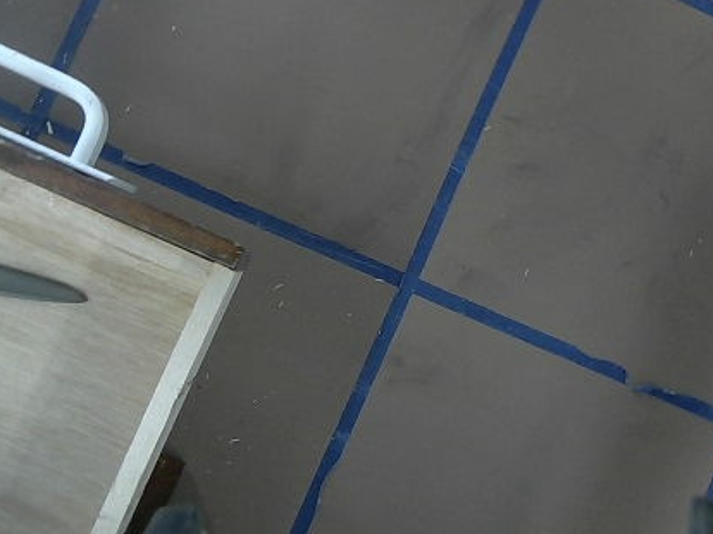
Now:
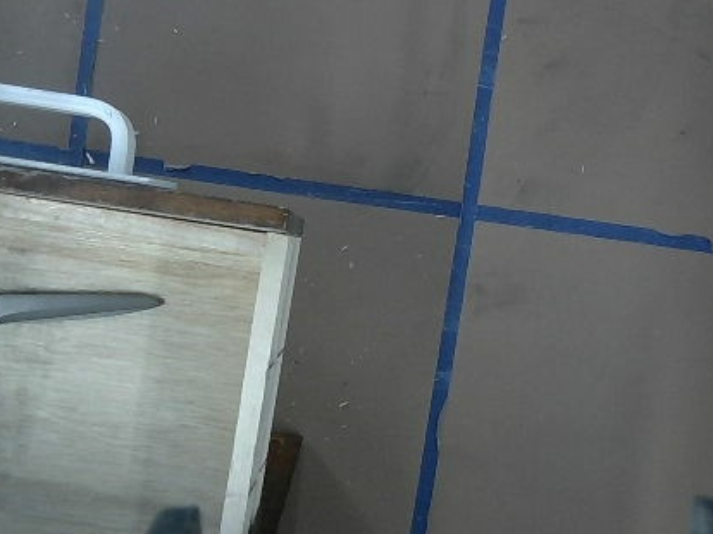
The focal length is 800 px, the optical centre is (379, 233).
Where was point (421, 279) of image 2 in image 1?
[345, 337]
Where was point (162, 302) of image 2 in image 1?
[86, 299]
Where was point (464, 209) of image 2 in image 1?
[404, 280]
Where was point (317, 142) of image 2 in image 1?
[281, 176]
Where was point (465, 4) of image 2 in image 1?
[459, 86]
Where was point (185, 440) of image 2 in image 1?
[69, 444]
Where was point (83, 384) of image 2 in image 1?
out of view
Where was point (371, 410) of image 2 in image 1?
[260, 453]
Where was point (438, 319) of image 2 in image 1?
[351, 380]
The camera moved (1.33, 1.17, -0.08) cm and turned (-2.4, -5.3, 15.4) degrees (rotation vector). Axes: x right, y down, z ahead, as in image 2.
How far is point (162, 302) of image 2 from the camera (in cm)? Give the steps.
Match in image 1: (86, 299)
Lens distortion: small
Corrected for the turn = (86, 299) rotated by (2.4, 5.3, -15.4) degrees = (190, 328)
Shift in x = 190 - 162 = 28 px
Pixels from centre = 190 - 379 = -189 px
Depth = (focal length × move right - pixels from centre × move ahead) / shift = (800 × 1.33 - (-189) × (-0.08)) / 28 = (1064 - 15.12) / 28 = 1048.88 / 28 = 37.5 cm
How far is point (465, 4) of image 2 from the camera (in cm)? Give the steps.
Match in image 1: (459, 86)
Lens distortion: small
Corrected for the turn = (459, 86) rotated by (2.4, 5.3, -15.4) degrees = (487, 23)
Shift in x = 487 - 465 = 22 px
Pixels from centre = 487 - 379 = 108 px
Depth = (focal length × move right - pixels from centre × move ahead) / shift = (800 × 1.33 - 108 × (-0.08)) / 22 = (1064 - (-8.64)) / 22 = 1072.64 / 22 = 48.8 cm
